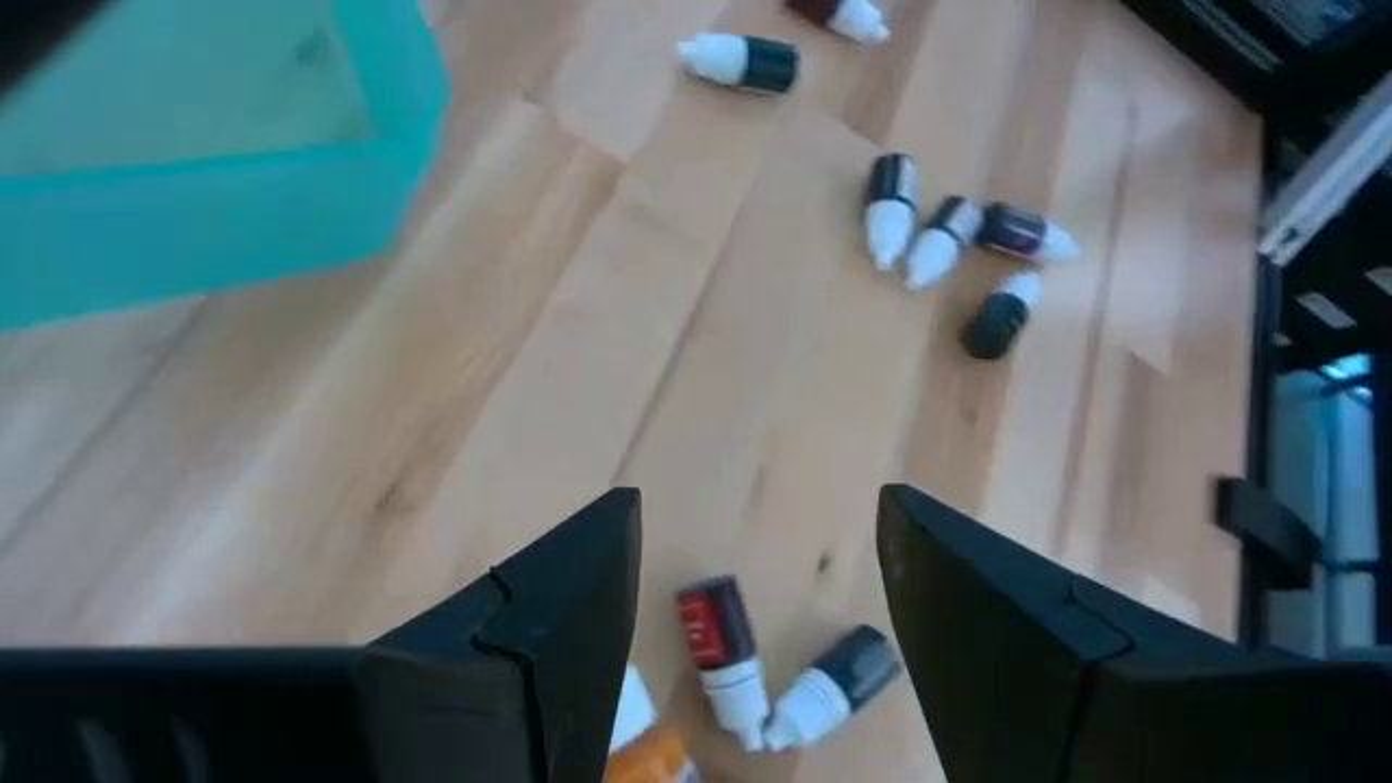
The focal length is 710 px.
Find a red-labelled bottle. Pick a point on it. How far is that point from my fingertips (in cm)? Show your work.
Where the fingertips would meet: at (765, 521), depth ≈ 11.0 cm
Red-labelled bottle: at (723, 649), depth ≈ 19.8 cm
Forward = object depth − fingertip depth = 19.8 − 11.0 = 8.8 cm
Right of the fingertips ≈ -0.4 cm
Down from the fingertips ≈ 5.2 cm
Total distance = √(forward² + right² + down²) = √(8.8² + (-0.4)² + 5.2²) = 10.2 cm
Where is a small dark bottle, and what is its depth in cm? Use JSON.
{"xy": [997, 322], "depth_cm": 28.0}
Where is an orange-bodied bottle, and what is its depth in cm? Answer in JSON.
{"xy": [644, 749], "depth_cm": 17.0}
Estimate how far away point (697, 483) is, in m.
0.23
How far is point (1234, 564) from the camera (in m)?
0.32
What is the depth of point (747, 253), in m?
0.26
